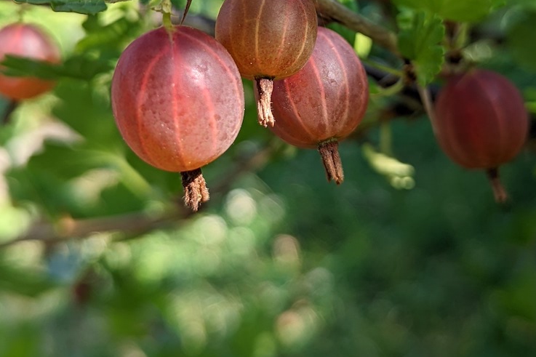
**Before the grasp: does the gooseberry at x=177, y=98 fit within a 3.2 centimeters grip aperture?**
Yes.

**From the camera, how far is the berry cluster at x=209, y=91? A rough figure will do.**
16 centimeters.

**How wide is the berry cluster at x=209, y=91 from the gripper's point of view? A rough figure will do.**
4 centimeters.

